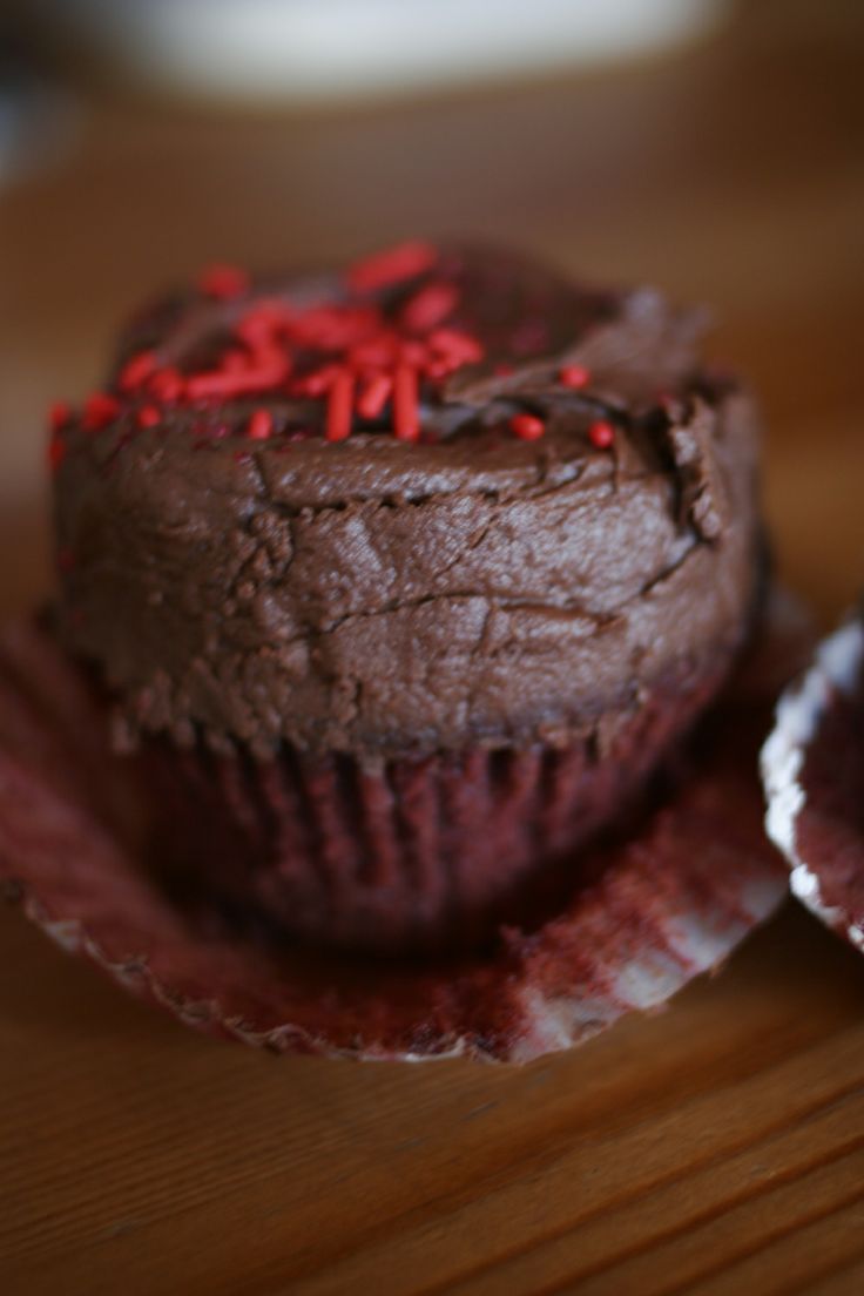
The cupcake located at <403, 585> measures 7cm across.
